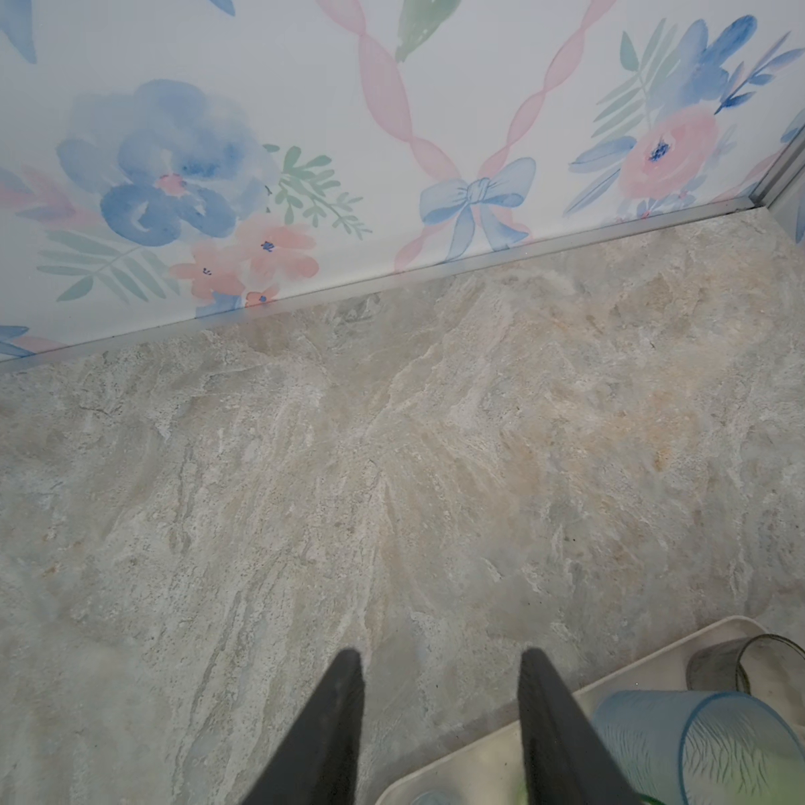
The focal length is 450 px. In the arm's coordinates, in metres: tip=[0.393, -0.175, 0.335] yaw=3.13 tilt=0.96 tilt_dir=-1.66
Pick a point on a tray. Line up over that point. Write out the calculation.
Tray: at (479, 773)
Spot straight below the gripper: (403, 666)
Offset right in the image ≈ 0.063 m
Offset up in the image ≈ -0.069 m
Image right, in the arm's axes = (cos(yaw), sin(yaw)) = (cos(3.13), sin(3.13)) = (-1.000, 0.012)
Image up, in the arm's axes = (-sin(yaw), cos(yaw)) = (-0.012, -1.000)
Move = offset right × image right + offset up × image up = 0.063 × (-1.000, 0.012) + (-0.069) × (-0.012, -1.000) = (-0.062, 0.070) m
Target = tip + move = (0.393, -0.175) + (-0.062, 0.070) = (0.331, -0.105) m
Length of the move = √((-0.062)² + 0.070²) = 0.094 m
Lined up before the move (within 0.02 m)? 0.094 ≥ 0.02, so no
